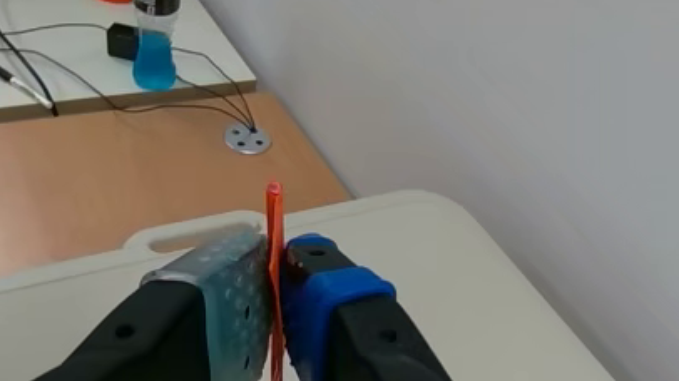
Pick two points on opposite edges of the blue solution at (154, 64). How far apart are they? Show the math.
Actual size ≈ 9.1 cm
Edges: (154, 32), (154, 89)
Size in the image = 89 − 32 = 57 px
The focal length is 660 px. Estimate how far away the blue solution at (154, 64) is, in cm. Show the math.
Depth = focal length × actual size ÷ size in the image = 660 × 9.1 ÷ 57 = 105.4 cm
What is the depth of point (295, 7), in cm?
103.5
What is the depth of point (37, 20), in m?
1.129
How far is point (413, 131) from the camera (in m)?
0.865
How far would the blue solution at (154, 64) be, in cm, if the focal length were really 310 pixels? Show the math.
Depth = focal length × actual size ÷ size in the image = 310 × 9.1 ÷ 57 = 49.5 cm
